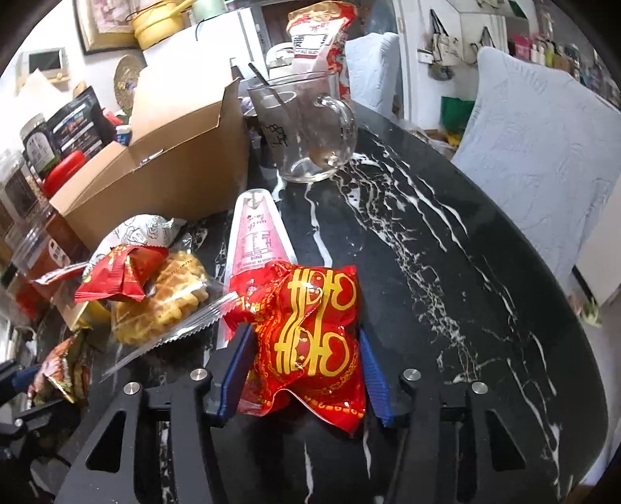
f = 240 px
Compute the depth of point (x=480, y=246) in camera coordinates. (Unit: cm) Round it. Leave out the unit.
15
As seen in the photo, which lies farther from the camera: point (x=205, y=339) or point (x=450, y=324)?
point (x=205, y=339)
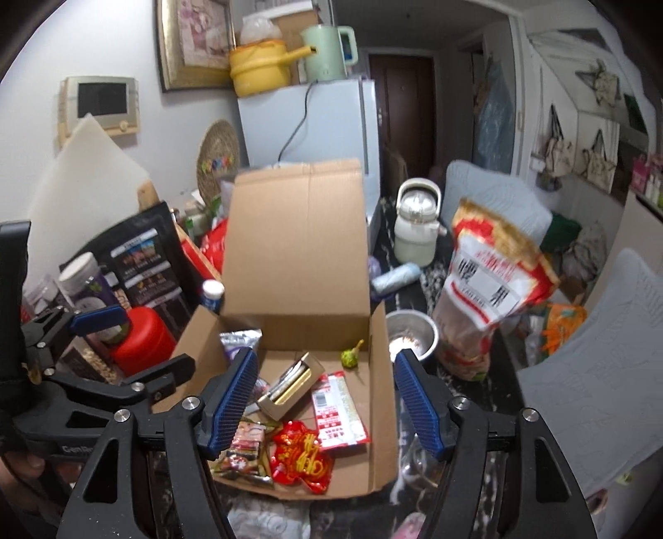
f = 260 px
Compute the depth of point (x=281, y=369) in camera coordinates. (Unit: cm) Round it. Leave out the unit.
39
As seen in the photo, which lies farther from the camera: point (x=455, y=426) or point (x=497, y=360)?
point (x=497, y=360)
